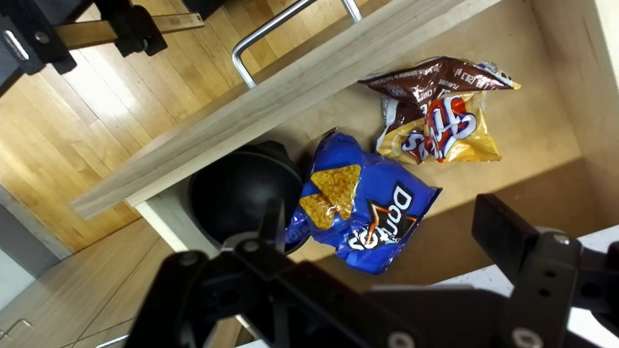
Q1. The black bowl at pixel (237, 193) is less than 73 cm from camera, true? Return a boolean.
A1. True

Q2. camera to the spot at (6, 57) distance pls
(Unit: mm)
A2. 270 mm

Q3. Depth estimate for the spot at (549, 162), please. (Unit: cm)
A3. 33.0 cm

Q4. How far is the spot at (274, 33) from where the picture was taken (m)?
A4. 0.969 m

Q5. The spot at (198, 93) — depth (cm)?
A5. 107.2 cm

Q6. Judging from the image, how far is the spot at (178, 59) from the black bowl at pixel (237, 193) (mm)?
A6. 828 mm

